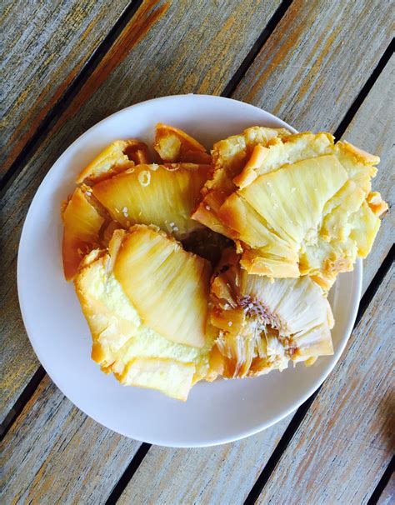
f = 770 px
What would you say the width of the stack of fried pieces near (217, 252) is?
about 17.3 cm
Width of the fried food piece near (266, 320) please.
about 6.8 cm
Determine whether the fried breadfruit slice near (305, 207) is wider than 6.1 cm. Return a boolean.
true
Could you tell me whether the white ceramic plate near (72, 330) would fit into a gap 12 cm wide? Return a boolean.
false
What's the distance to the white ceramic plate near (72, 330) from the camera position?
about 46.6 cm
